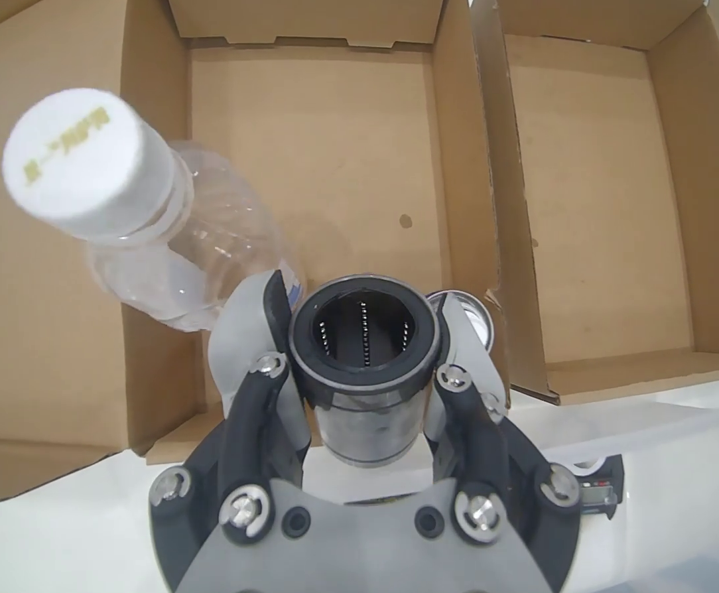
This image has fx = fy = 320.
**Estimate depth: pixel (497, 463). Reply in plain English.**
The distance from the camera to pixel (497, 463) is 70 mm.

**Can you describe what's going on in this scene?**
A robotic gripper is holding a metal cylinder with a black ring around its open top. Behind it are open brown boxes, with a clear, white-capped bottle standing on the left. A small device with a display lies on the white surface at the lower right.

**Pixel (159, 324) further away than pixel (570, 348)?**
No

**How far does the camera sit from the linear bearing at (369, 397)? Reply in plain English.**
The camera depth at the linear bearing at (369, 397) is 95 mm.

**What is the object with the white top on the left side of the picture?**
A clear bottle

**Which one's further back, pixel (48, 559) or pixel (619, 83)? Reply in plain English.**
Measured from the camera, the farther of pixel (48, 559) and pixel (619, 83) is pixel (619, 83).

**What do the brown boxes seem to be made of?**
Cardboard

